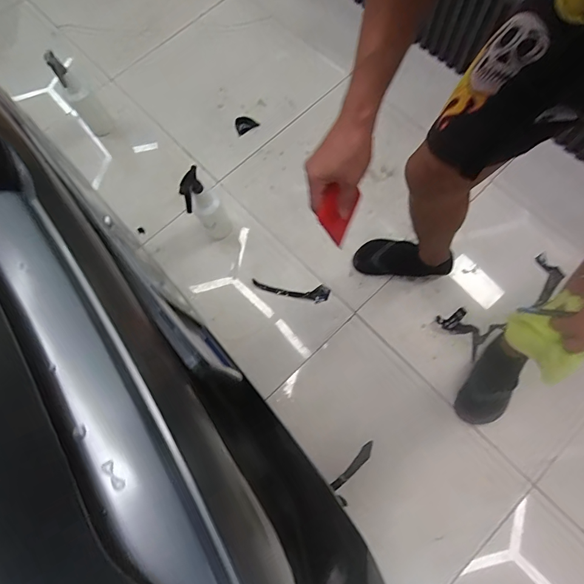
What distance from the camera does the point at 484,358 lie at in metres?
1.04

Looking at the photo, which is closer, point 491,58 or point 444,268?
point 491,58

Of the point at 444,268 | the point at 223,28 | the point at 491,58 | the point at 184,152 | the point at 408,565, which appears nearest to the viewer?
the point at 491,58

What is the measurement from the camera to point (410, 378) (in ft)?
3.42

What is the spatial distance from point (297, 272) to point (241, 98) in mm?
666

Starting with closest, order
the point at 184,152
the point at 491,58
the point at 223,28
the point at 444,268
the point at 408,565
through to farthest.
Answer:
the point at 491,58, the point at 408,565, the point at 444,268, the point at 184,152, the point at 223,28

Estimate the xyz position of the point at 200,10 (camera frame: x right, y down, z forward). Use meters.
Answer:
(-0.342, -1.050, 1.476)

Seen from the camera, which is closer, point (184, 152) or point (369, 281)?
point (369, 281)

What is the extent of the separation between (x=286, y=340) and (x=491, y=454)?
1.938ft

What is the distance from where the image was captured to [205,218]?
1114 millimetres

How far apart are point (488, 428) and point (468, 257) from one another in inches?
18.39

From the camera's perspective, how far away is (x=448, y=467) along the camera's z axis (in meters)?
1.00

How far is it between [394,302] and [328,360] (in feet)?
0.83

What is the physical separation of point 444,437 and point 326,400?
31.4 cm

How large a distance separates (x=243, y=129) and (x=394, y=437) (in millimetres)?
1070

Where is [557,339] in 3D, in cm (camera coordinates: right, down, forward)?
(37.3, 6.6, 55.7)

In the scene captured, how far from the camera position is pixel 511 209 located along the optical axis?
1.14 metres

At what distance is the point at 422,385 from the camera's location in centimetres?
103.7

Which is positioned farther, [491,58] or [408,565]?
[408,565]

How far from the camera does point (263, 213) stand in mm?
1226

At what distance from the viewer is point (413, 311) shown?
3.646 ft

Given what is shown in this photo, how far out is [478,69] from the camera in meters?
0.54

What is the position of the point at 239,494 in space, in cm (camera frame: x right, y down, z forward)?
(-6.4, 24.9, 48.7)
